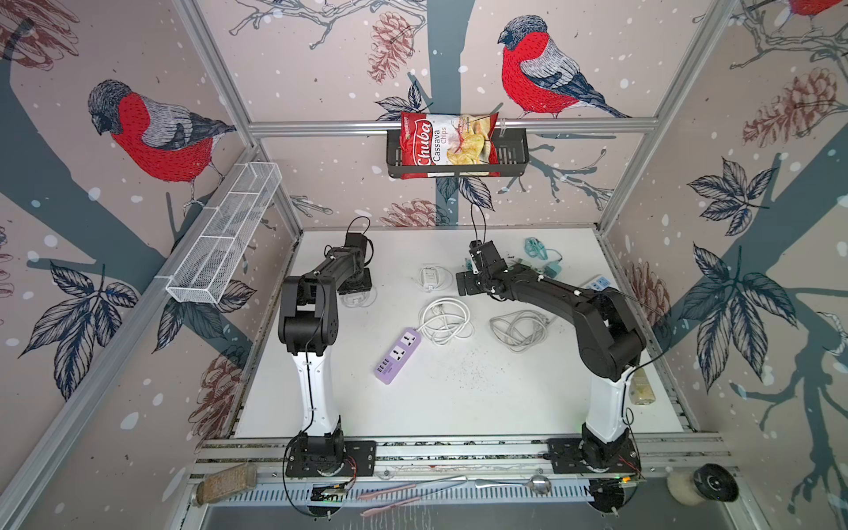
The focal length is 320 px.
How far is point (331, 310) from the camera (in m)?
0.593
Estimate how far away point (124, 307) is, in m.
0.594
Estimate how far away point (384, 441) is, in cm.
77.8
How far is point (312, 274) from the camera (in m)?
0.629
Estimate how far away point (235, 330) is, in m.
0.910
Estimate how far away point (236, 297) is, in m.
0.920
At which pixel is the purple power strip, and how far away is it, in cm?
(397, 357), 87.9 cm
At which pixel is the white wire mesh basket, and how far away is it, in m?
(209, 266), 0.730 m
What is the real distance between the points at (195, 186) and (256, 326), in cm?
45.7
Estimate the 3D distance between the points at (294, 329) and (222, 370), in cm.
43.9
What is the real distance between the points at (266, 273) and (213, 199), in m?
0.400
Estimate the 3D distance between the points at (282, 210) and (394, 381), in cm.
75.1
